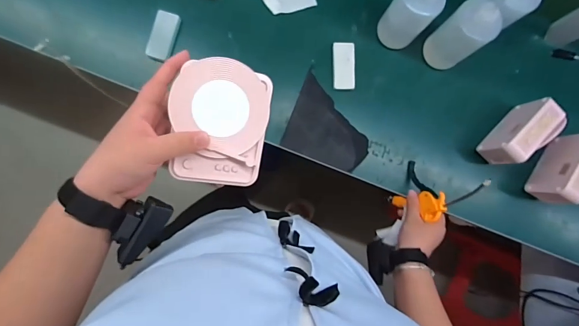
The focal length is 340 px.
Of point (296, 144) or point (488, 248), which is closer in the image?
point (296, 144)

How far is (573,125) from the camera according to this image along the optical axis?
0.70m

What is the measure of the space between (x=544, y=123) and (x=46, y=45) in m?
0.90

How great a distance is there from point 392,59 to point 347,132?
16.7 centimetres

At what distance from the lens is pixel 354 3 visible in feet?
2.24

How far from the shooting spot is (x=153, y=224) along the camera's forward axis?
1.220 feet

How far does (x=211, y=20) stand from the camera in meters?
0.68

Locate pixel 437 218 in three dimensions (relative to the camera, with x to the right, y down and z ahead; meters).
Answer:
(0.252, 0.094, 0.577)

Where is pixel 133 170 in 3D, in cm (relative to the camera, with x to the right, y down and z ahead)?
(-15.2, 0.8, 34.0)

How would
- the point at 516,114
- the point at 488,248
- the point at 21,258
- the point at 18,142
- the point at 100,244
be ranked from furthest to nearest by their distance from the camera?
1. the point at 18,142
2. the point at 488,248
3. the point at 516,114
4. the point at 100,244
5. the point at 21,258

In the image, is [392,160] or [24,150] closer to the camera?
[392,160]

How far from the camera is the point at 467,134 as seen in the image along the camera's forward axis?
68.8 cm

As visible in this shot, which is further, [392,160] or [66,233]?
[392,160]

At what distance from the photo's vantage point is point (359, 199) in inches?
40.16

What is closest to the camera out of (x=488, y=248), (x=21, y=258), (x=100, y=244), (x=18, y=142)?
(x=21, y=258)

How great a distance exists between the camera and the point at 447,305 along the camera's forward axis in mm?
1306

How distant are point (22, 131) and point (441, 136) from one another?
1.88 m

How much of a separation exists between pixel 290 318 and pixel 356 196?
2.640 ft

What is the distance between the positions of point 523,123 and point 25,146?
6.670ft

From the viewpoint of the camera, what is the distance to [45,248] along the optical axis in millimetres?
324

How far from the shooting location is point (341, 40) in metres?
0.68

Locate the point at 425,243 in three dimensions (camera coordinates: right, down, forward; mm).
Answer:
(234, 137, 582)
